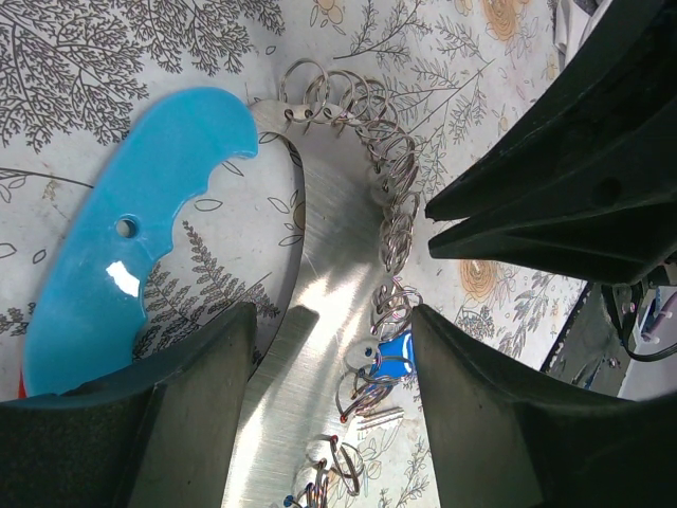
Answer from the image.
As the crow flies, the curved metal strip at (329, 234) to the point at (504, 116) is 0.167m.
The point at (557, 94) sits 0.136m from the camera.
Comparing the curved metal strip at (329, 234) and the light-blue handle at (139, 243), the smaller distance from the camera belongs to the light-blue handle.
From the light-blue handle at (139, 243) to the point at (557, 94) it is 0.143m.
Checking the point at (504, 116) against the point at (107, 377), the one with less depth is the point at (107, 377).
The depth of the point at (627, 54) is 0.112m.
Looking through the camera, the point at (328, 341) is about 0.173m away.
